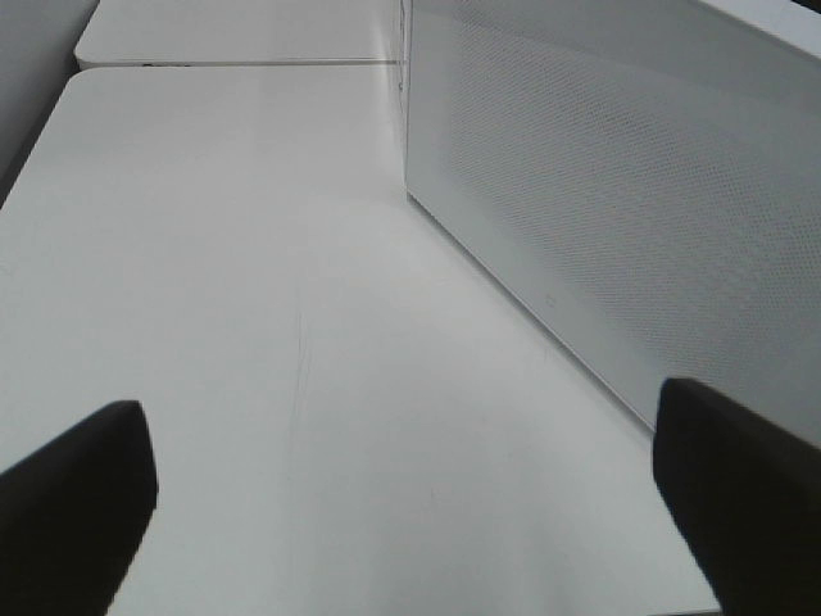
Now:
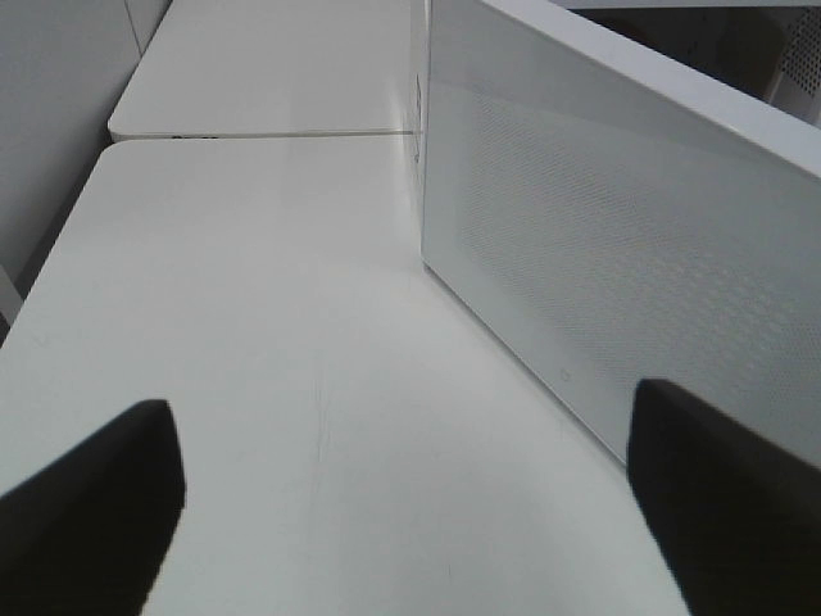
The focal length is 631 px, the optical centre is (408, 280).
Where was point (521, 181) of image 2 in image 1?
[509, 94]
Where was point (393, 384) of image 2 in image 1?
[375, 314]
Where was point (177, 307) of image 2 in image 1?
[150, 237]
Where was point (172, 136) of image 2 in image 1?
[143, 64]
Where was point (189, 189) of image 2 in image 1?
[161, 118]
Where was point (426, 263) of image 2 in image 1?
[410, 193]
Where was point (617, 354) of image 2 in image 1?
[606, 275]
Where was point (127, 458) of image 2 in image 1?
on the gripper
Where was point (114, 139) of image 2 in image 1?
[82, 66]
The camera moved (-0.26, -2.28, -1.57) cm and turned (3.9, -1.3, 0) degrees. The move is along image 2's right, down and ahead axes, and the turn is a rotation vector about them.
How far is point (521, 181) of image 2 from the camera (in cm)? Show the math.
Same point in image 1: (509, 94)
Lens distortion: small
Without the rotation = (509, 94) rotated by (-3.9, 1.3, 0) degrees = (522, 139)
Shift in y = 139 − 181 = -42 px
Pixels from centre = 139 − 280 = -141 px
Depth = (focal length × move down − pixels from centre × move ahead) ÷ shift = (631 × (-2.28) − (-141) × (-1.57)) ÷ (-42) = (-1438.68 − 221.37) ÷ (-42) = -1660.05 ÷ (-42) = 39.5 cm
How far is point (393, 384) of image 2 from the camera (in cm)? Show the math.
Same point in image 1: (375, 314)
Lens distortion: small
Without the rotation = (375, 314) rotated by (-3.9, 1.3, 0) degrees = (389, 357)
Shift in y = 357 − 384 = -27 px
Pixels from centre = 357 − 280 = 77 px
Depth = (focal length × move down − pixels from centre × move ahead) ÷ shift = (631 × (-2.28) − 77 × (-1.57)) ÷ (-27) = (-1438.68 − (-120.89)) ÷ (-27) = -1317.79 ÷ (-27) = 48.8 cm
